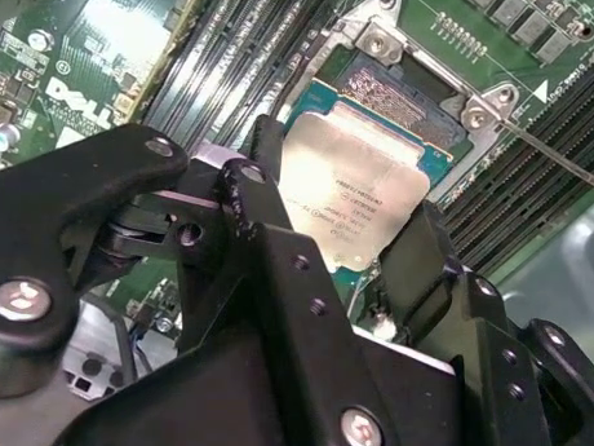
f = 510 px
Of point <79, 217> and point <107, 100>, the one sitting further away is point <107, 100>.
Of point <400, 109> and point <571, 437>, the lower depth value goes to point <571, 437>.
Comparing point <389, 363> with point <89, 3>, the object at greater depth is point <89, 3>.
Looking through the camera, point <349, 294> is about 0.24 meters away.
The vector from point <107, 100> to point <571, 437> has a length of 0.18 meters.
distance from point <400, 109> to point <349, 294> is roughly 0.09 meters
